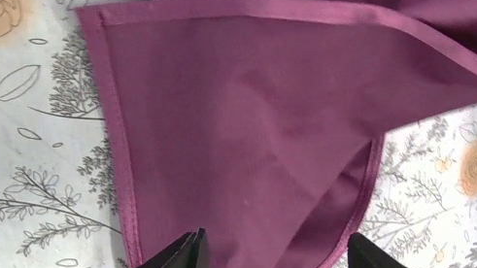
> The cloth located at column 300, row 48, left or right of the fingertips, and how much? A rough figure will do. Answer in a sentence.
Centering the tool tip on the cloth located at column 300, row 48 calls for a sideways translation of 1 centimeter right.
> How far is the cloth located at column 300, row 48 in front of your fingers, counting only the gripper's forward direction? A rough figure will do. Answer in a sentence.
The fingertips would draw level with the cloth located at column 300, row 48 after a forward move of 8 centimeters.
